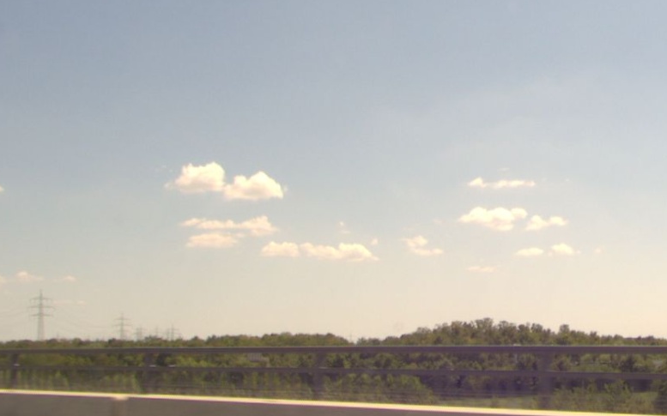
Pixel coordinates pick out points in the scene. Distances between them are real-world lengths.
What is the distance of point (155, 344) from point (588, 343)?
4.45 m

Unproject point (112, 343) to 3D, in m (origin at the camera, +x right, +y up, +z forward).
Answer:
(-2.17, -1.33, 8.87)

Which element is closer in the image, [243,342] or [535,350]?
[535,350]

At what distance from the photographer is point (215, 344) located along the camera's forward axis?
7.82m

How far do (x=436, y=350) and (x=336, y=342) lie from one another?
3.22 ft

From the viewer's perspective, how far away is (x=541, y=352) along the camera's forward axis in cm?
567

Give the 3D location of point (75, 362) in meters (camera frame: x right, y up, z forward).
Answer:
(-2.59, -1.55, 9.10)

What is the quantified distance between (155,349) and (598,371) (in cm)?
457

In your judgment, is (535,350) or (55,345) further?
(55,345)

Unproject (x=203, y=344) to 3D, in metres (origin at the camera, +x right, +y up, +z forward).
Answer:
(-1.16, -1.21, 7.89)

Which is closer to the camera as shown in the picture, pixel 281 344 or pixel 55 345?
pixel 281 344

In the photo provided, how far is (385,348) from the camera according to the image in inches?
262

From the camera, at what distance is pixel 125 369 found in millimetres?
8703

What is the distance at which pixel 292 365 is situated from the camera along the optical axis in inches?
286

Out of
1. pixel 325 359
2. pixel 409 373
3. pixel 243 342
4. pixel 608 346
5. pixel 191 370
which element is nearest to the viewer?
pixel 608 346

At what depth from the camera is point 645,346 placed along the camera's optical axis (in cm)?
524

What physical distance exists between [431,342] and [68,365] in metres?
4.31

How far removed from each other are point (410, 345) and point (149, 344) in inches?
120

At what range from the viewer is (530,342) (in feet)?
19.1

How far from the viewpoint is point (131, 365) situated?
8529 millimetres

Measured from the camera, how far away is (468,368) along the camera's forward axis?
6.14m

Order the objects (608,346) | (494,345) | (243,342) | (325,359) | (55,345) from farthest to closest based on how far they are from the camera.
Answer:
(55,345) → (243,342) → (325,359) → (494,345) → (608,346)

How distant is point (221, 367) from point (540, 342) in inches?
127
